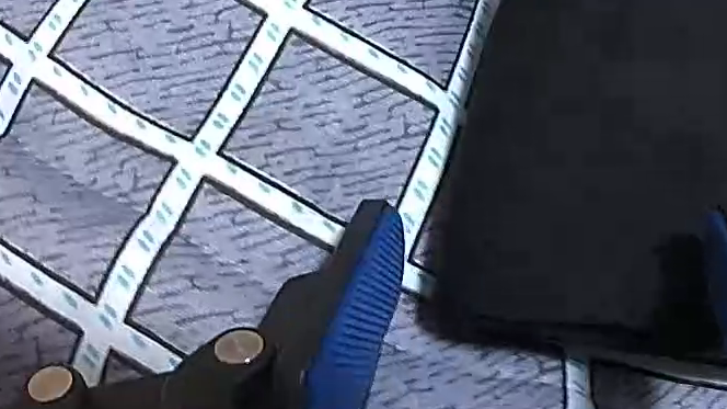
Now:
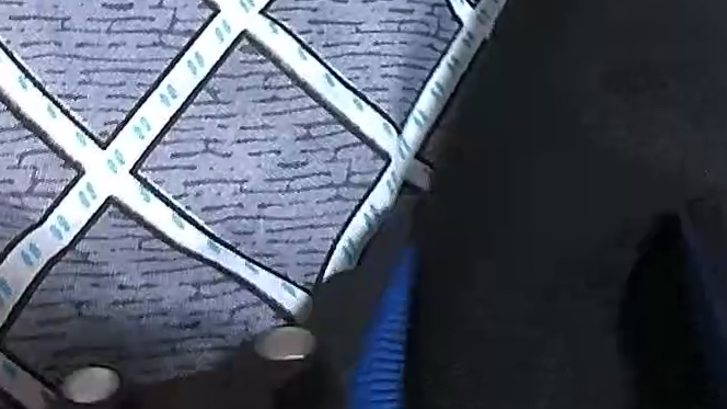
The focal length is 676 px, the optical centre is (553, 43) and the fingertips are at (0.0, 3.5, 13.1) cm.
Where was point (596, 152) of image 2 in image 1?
[606, 86]
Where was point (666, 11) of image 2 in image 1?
out of view
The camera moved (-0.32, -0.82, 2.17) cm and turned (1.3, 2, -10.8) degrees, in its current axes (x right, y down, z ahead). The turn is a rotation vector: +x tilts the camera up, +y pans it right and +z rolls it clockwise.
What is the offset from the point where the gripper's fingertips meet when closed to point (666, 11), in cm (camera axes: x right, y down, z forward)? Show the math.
Match in image 1: out of view, so can't triangulate
Depth by eye: about 13.8 cm
Right of the camera = (x - centre x) * depth / focal length = (666 - 553) * 13.8 / 676 = 2.3 cm
Down from the camera = (y - centre y) * depth / focal length = (11 - 43) * 13.8 / 676 = -0.7 cm
From the fingertips = (right, down, depth) - fingertips = (2.3, -0.7, 13.8) - (0.0, 3.5, 13.1) = (2.3, -4.2, 0.7) cm
Between the fingers? no
